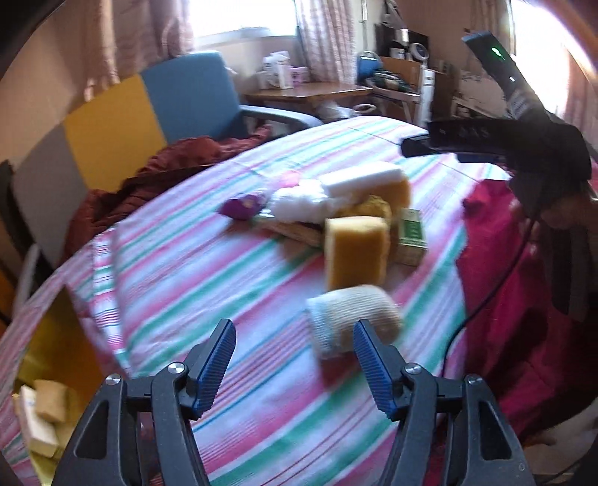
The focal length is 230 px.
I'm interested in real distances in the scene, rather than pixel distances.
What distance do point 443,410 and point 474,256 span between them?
0.23m

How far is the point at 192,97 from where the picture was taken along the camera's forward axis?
71.0 cm

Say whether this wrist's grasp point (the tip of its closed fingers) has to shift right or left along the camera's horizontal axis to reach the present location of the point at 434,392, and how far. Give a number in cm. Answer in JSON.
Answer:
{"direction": "right", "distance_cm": 4.9}

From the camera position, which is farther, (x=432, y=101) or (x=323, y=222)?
(x=432, y=101)

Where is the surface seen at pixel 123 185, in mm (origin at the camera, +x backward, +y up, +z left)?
(-460, 202, 445)

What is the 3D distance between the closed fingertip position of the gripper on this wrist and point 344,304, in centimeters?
6.0

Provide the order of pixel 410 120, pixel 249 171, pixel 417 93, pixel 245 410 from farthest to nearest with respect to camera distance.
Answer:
pixel 410 120 → pixel 417 93 → pixel 249 171 → pixel 245 410

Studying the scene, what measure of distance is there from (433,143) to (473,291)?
171 millimetres

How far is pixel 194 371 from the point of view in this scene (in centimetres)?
7.5

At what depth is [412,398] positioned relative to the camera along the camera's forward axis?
0.06 m

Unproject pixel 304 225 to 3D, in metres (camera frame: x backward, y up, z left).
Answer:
(-0.276, 0.045, -0.012)

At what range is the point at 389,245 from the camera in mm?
264

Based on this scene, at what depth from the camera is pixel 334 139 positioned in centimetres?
49.7

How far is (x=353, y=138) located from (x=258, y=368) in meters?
0.53

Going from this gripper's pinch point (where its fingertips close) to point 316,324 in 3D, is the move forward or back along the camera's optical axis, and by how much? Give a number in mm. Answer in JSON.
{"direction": "forward", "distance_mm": 44}

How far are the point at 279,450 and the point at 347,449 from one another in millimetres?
54

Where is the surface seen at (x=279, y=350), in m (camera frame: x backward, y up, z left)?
(-0.197, -0.079, 0.013)

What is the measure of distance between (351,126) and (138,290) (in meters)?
0.64

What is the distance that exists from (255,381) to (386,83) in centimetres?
187.1

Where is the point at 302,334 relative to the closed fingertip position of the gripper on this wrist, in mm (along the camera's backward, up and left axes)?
(-74, -32, -8)

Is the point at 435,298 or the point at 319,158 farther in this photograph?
the point at 319,158

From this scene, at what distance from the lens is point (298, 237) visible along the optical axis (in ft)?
0.92

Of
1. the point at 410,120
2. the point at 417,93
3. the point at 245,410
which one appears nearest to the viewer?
the point at 245,410

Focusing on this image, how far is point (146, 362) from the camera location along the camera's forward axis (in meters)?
0.19

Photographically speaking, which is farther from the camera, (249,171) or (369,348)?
(249,171)

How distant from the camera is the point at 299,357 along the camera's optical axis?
19.1 cm

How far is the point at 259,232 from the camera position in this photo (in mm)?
304
